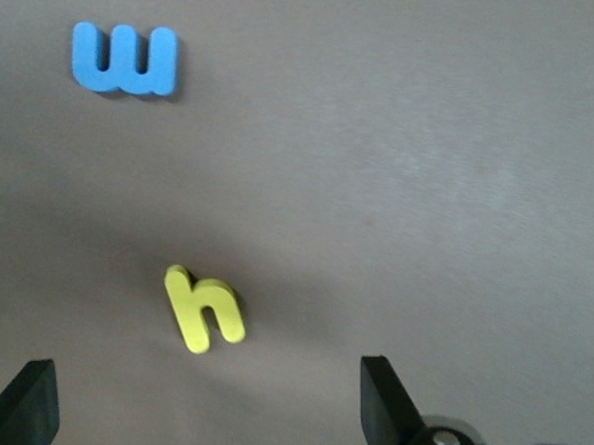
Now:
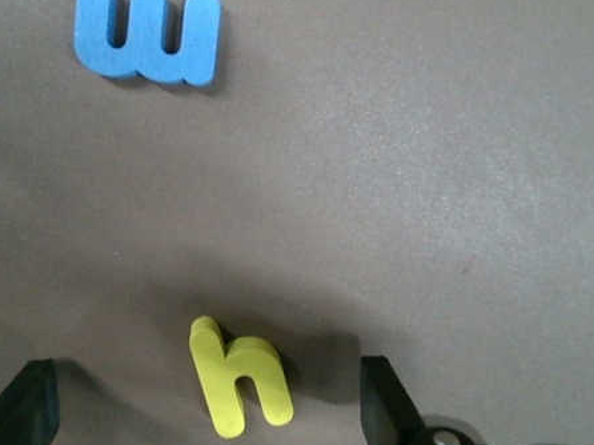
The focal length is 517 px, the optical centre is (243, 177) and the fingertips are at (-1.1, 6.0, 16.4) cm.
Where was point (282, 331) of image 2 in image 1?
[236, 272]
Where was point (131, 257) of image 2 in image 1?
[118, 221]
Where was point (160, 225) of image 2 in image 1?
[140, 198]
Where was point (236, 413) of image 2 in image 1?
[202, 334]
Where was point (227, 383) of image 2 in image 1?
[193, 311]
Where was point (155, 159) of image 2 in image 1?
[134, 150]
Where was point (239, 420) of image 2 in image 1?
[204, 339]
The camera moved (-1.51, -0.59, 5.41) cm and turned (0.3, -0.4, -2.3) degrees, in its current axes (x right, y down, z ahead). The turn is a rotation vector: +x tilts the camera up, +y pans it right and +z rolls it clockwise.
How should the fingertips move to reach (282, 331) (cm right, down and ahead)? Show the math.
In image 1: (236, 272)
Lens distortion: small
Corrected for the turn = (236, 272) rotated by (-0.3, 0.4, 2.3) degrees = (236, 275)
Shift in y = 275 − 331 = -56 px
Pixels from centre = 275 − 177 = 98 px
Depth = (focal length × move down − pixels from centre × move ahead) ÷ shift = (517 × (-0.59) − 98 × 5.41) ÷ (-56) = (-305.03 − 530.18) ÷ (-56) = -835.21 ÷ (-56) = 14.9 cm
Right of the camera = (x − centre x) × depth ÷ focal length = (282 − 243) × 14.9 ÷ 517 = 1.1 cm
Down from the camera = (y − centre y) × depth ÷ focal length = (331 − 177) × 14.9 ÷ 517 = 4.4 cm
From the fingertips = (right, down, depth) − fingertips = (1.1, 4.4, 14.9) − (-1.1, 6.0, 16.4) = (2.2, -1.6, -1.5) cm
Would the fingertips close on that exact spot? maybe
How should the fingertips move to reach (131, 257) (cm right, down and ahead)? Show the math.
In image 1: (118, 221)
Lens distortion: small
Corrected for the turn = (118, 221) rotated by (-0.3, 0.4, 2.3) degrees = (120, 219)
Shift in y = 219 − 257 = -38 px
Pixels from centre = 219 − 177 = 42 px
Depth = (focal length × move down − pixels from centre × move ahead) ÷ shift = (517 × (-0.59) − 42 × 5.41) ÷ (-38) = (-305.03 − 227.22) ÷ (-38) = -532.25 ÷ (-38) = 14.0 cm
Right of the camera = (x − centre x) × depth ÷ focal length = (131 − 243) × 14.0 ÷ 517 = -3.0 cm
Down from the camera = (y − centre y) × depth ÷ focal length = (257 − 177) × 14.0 ÷ 517 = 2.2 cm
From the fingertips = (right, down, depth) − fingertips = (-3.0, 2.2, 14.0) − (-1.1, 6.0, 16.4) = (-1.9, -3.8, -2.4) cm
Would the fingertips close on that exact spot? no
